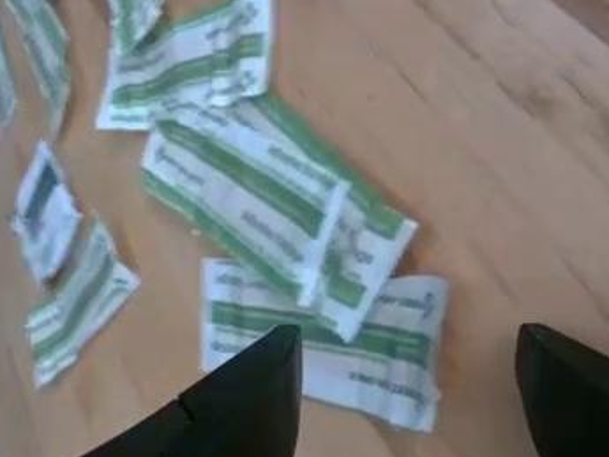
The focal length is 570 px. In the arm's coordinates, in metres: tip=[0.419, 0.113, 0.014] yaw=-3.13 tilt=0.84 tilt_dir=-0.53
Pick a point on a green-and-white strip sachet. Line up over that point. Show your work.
Green-and-white strip sachet: pixel (202, 60)
Going straight down, the gripper lands at: (465, 337)
Error right in the picture ≈ -0.089 m
Error up in the picture ≈ 0.078 m
Picture right, in the arm's axes = (cos(yaw), sin(yaw)) = (cos(-3.13), sin(-3.13)) = (-1.000, -0.012)
Picture up, in the arm's axes = (-sin(yaw), cos(yaw)) = (0.012, -1.000)
Move = error right × picture right + error up × picture up = -0.089 × (-1.000, -0.012) + 0.078 × (0.012, -1.000) = (0.090, -0.077) m
Target = tip + move = (0.419, 0.113) + (0.090, -0.077) = (0.509, 0.036) m
Length of the move = √(0.090² + (-0.077)²) = 0.118 m
Lined up before the move (within 0.02 m)? 0.118 ≥ 0.02, so no
